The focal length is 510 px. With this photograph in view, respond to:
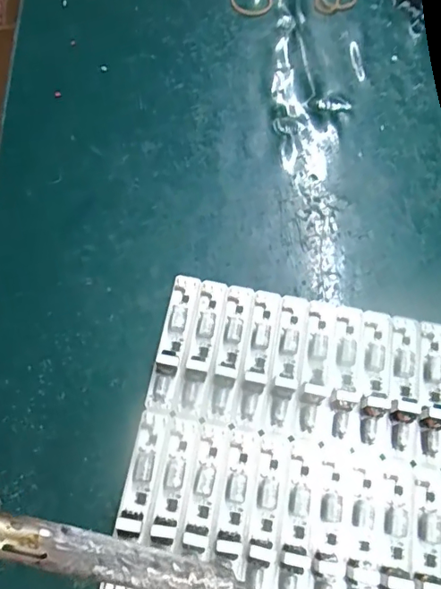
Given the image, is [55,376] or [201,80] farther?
[201,80]

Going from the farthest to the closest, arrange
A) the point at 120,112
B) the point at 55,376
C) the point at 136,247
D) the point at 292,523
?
the point at 120,112
the point at 136,247
the point at 55,376
the point at 292,523

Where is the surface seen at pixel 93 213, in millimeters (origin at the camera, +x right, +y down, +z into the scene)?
(-75, -48, 302)

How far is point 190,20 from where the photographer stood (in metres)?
0.36

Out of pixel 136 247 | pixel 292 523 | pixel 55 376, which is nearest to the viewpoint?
pixel 292 523

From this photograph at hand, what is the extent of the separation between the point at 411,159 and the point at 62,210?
21.6 cm

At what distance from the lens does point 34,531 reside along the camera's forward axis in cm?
14.7

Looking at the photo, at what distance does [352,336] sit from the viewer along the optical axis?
0.27 m

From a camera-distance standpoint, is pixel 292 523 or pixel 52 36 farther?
pixel 52 36

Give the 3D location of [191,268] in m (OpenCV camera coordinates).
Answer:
(-0.016, -0.014, 0.287)

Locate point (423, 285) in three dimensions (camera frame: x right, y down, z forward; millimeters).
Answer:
(113, -5, 289)

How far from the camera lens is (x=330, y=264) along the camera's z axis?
29.3 centimetres

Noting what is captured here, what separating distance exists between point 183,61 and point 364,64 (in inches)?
4.82

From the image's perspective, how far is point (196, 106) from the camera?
0.33 metres

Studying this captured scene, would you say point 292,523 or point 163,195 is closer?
point 292,523

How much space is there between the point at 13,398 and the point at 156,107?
0.20 m

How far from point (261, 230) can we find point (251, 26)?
162 millimetres

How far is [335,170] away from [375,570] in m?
0.22

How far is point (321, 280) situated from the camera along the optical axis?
288 millimetres

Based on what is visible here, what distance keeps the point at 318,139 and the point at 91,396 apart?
207 mm

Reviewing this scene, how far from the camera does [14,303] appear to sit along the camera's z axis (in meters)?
0.28

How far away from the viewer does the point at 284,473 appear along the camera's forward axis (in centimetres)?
24.8

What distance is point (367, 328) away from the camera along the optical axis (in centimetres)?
27.6
